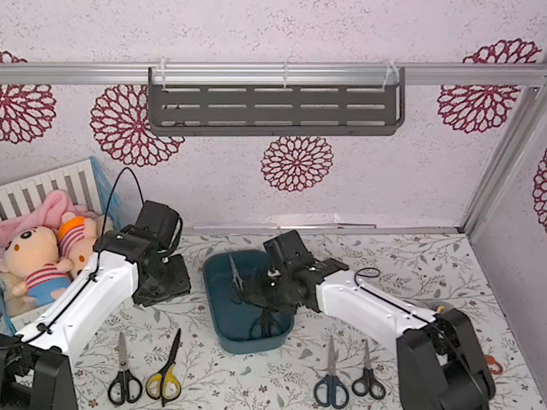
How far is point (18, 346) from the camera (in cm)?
51.9
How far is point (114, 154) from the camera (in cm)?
112.4
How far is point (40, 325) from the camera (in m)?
0.539
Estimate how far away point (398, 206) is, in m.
1.261
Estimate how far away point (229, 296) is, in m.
0.998
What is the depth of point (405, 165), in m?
1.171
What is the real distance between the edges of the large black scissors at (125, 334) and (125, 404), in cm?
15.4
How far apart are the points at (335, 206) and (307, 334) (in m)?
0.387
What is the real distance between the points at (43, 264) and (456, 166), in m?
0.966
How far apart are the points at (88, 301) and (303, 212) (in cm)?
81.9
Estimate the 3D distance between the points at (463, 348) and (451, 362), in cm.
6.0
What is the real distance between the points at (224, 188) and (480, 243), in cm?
67.1
